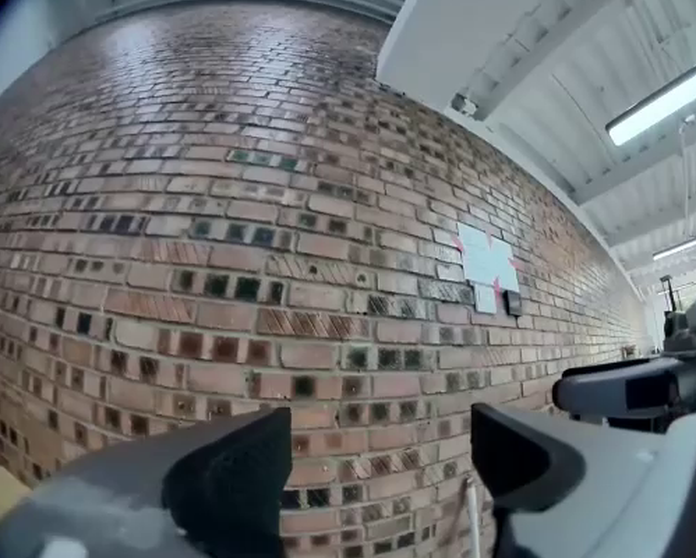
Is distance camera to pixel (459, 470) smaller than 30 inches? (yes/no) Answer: yes
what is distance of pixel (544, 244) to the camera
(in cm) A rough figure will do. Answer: 82 centimeters
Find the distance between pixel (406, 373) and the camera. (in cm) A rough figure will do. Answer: 43 centimeters
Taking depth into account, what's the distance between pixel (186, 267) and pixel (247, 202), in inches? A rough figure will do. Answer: 8 inches
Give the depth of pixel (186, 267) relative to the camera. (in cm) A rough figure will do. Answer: 40 centimeters
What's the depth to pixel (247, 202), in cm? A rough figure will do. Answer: 48 centimeters
